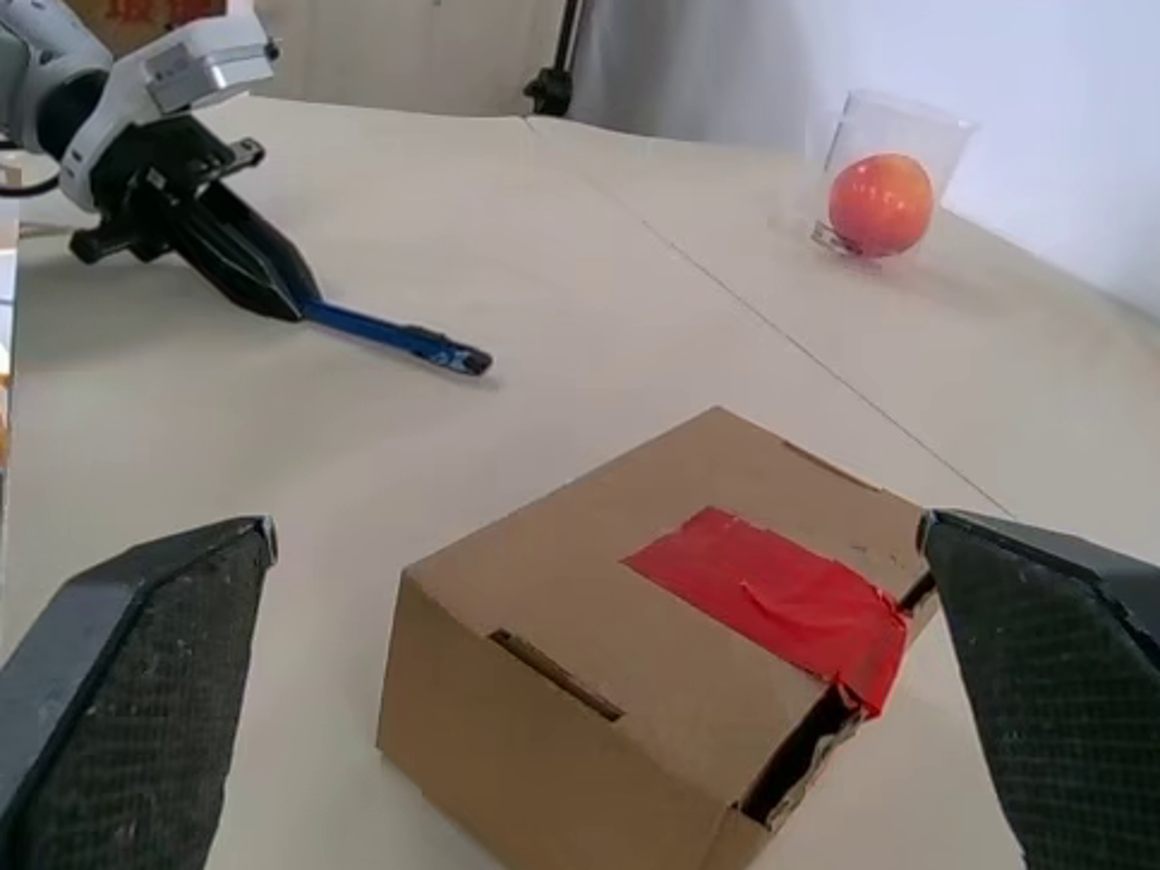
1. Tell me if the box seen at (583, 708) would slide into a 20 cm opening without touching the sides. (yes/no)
Yes
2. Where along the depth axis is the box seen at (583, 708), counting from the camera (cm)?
18.5
